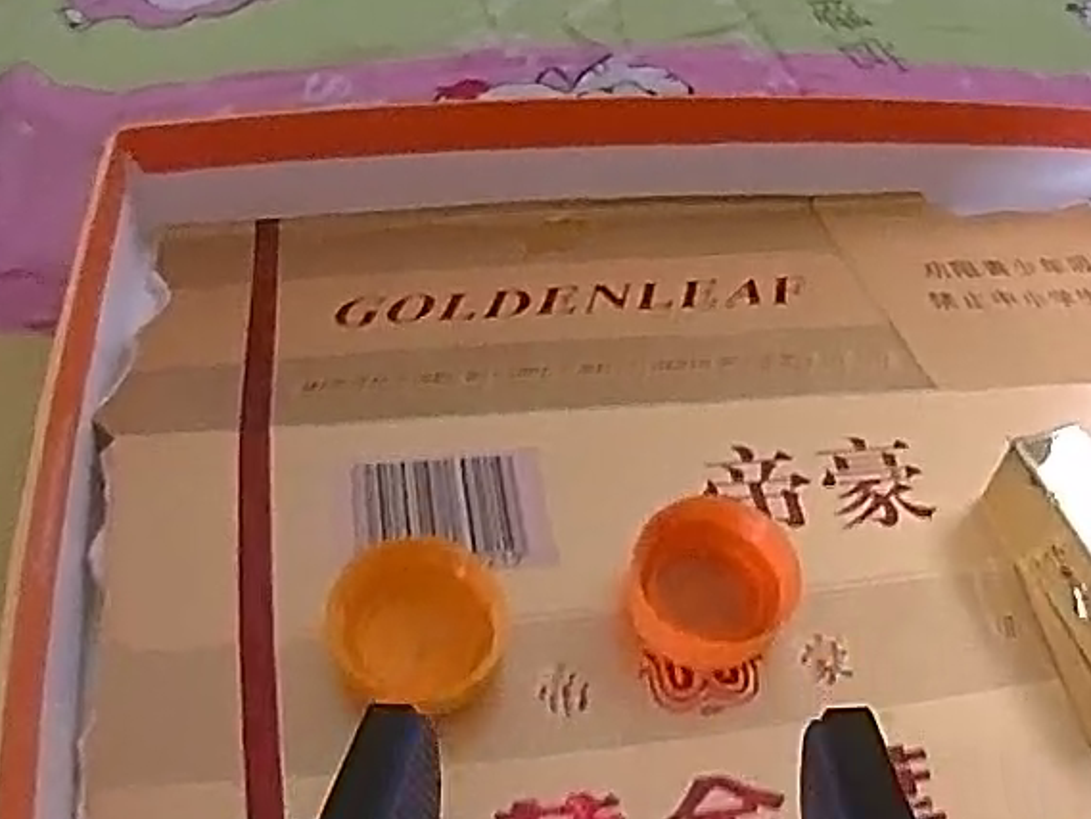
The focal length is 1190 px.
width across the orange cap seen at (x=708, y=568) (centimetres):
3.1
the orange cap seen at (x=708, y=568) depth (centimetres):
21.9
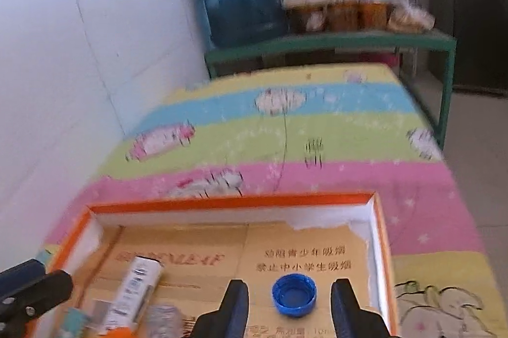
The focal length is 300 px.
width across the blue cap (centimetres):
3.0
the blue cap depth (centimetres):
21.0
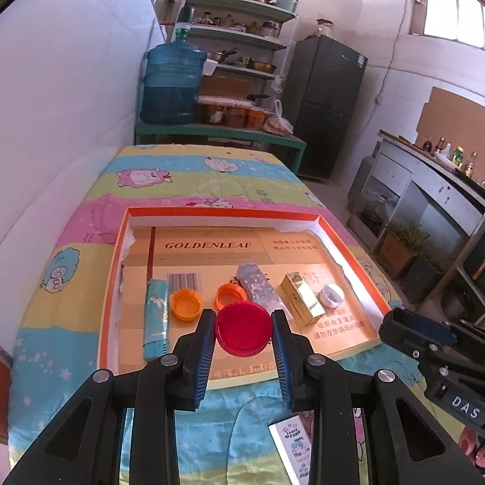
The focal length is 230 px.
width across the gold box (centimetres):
2.6
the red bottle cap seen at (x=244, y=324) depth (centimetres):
12.0
